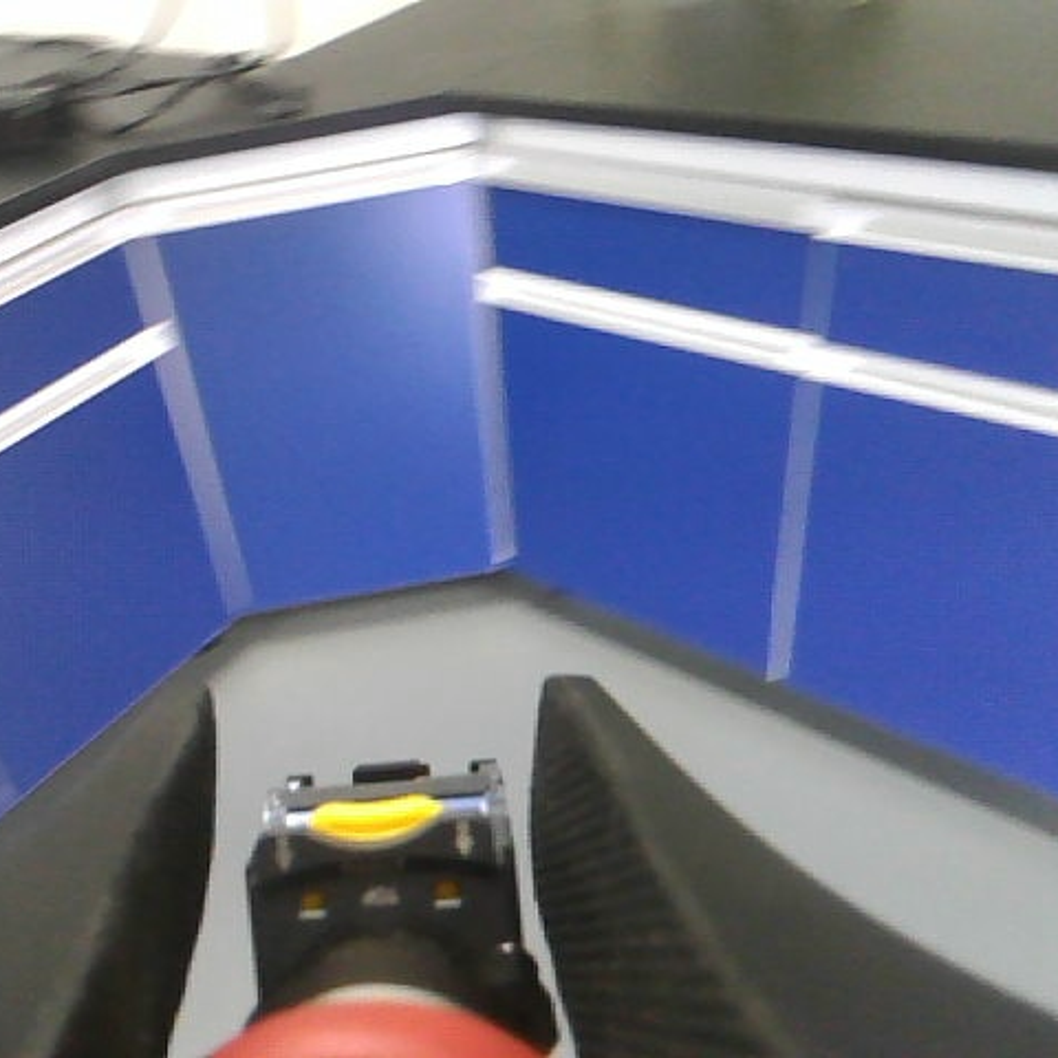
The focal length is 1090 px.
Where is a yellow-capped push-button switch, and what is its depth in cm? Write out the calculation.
Position in the image: (395, 816)
Endpoints: (309, 827), (439, 814)
Apparent span = √((439 - 309)² + (827 - 814)²) = 131 px
Physical span ≈ 1.7 cm
Depth = focal length × physical span / apparent span = 1090 × 1.7 / 131 = 14.1 cm
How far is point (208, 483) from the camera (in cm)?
143.4
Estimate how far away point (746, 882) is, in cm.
8.0
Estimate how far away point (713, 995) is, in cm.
6.9
